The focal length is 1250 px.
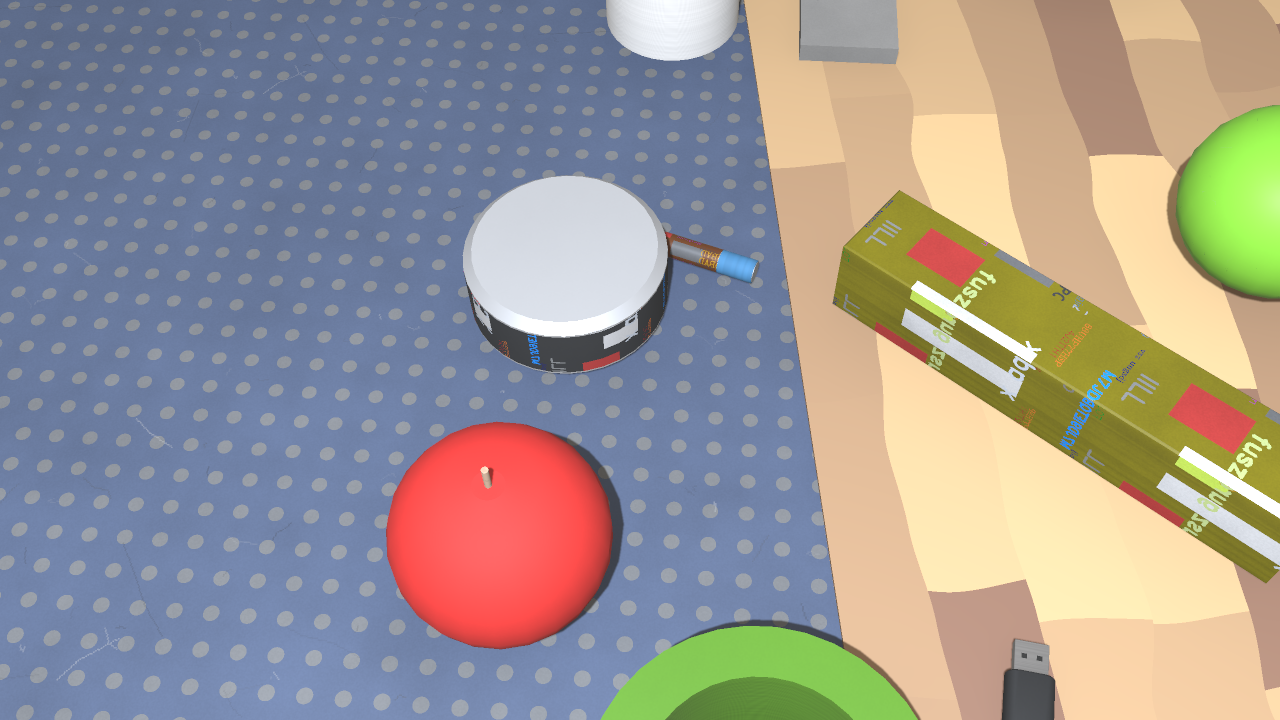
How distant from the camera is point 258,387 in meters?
0.520

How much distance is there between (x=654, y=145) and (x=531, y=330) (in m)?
0.141

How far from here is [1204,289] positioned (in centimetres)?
53.6

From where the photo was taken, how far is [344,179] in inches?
22.96

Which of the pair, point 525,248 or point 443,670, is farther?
point 525,248

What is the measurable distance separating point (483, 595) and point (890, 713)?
0.439 feet

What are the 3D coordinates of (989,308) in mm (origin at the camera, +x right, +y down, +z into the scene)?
(135, -20, 483)

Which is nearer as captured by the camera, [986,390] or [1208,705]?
[1208,705]

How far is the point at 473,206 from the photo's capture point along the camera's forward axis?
573 millimetres

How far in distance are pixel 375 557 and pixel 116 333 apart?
0.535 ft

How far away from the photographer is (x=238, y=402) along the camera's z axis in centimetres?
51.6

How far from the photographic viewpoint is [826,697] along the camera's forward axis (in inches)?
15.43

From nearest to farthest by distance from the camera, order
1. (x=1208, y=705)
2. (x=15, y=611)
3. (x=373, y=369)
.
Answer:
(x=1208, y=705), (x=15, y=611), (x=373, y=369)

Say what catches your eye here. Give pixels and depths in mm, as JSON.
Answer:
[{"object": "can", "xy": [567, 273], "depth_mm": 506}]

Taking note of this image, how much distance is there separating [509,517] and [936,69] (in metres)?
0.341

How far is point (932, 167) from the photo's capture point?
1.896 feet

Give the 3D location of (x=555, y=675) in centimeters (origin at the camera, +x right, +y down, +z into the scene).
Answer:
(-3.0, 11.3, 44.9)

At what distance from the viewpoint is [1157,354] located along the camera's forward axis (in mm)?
470
